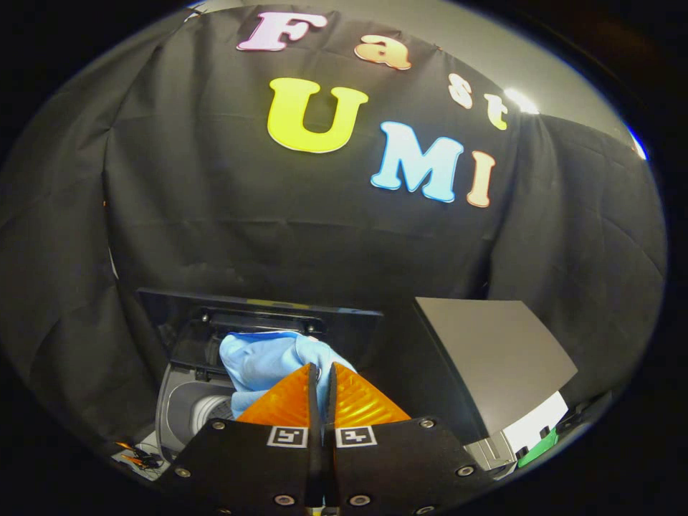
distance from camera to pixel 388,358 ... 17.2 inches
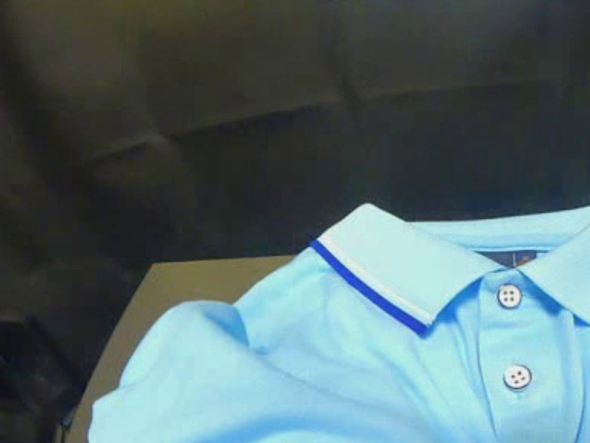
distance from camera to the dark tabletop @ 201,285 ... 11.4 inches
